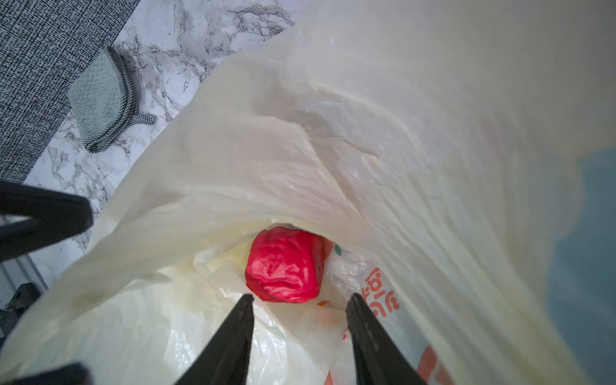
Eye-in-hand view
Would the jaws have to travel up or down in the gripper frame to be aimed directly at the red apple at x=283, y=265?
Down.
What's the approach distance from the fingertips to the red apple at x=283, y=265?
2.8 in.
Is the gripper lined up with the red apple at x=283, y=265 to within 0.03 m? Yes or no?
No.
